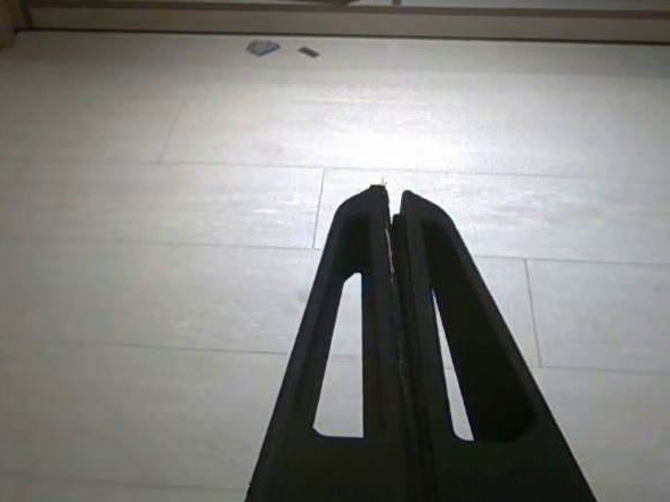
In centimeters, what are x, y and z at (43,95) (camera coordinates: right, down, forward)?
(-55.9, -30.1, 140.9)

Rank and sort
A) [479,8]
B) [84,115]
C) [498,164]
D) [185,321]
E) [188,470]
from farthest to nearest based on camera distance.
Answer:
1. [479,8]
2. [84,115]
3. [498,164]
4. [185,321]
5. [188,470]

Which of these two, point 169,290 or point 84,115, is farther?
point 84,115

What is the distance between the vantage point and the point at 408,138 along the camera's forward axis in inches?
51.09

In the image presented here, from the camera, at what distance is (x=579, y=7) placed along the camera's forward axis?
58.42 inches

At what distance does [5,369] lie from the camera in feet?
3.143

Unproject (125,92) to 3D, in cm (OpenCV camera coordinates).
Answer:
(-40.1, -30.5, 141.1)

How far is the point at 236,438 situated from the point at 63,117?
77.4cm

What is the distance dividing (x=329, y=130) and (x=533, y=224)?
15.83 inches

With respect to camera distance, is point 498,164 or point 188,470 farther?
point 498,164

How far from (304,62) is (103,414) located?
33.40 inches

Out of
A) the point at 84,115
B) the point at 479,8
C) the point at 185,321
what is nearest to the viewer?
the point at 185,321

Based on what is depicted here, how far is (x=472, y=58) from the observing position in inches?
58.24

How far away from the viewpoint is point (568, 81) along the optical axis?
1421 mm

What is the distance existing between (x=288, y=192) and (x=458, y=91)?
0.424 meters

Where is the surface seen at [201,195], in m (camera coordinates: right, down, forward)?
(-0.217, -0.091, 1.195)

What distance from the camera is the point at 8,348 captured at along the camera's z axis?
3.221 ft

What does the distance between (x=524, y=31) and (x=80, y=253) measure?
0.982 m

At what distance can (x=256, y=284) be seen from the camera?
3.461ft

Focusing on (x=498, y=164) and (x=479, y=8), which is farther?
(x=479, y=8)

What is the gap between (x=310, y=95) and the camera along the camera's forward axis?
1395 mm

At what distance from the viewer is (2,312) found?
1027 millimetres

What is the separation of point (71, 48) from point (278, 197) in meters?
0.667
